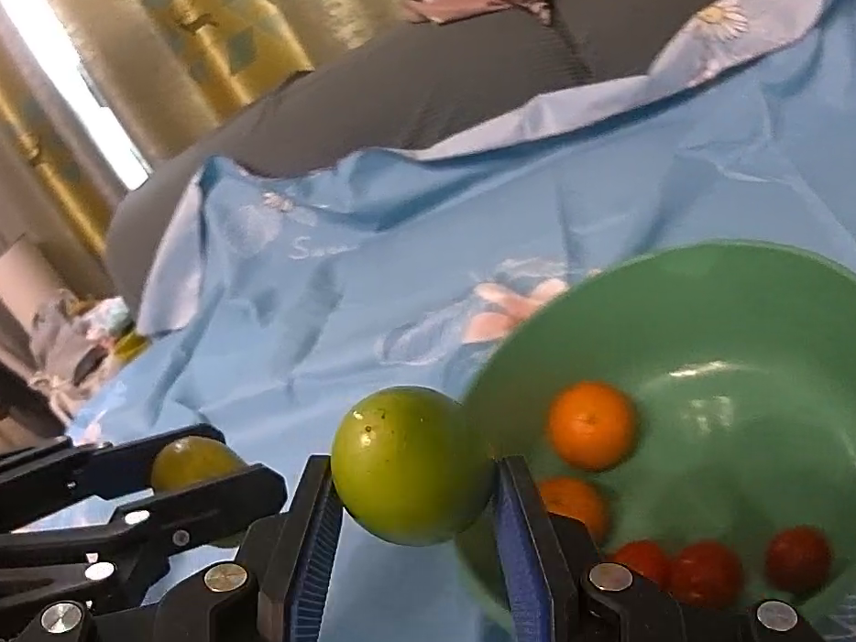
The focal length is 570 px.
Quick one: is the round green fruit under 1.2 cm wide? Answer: no
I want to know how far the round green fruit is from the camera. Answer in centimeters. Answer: 10.3
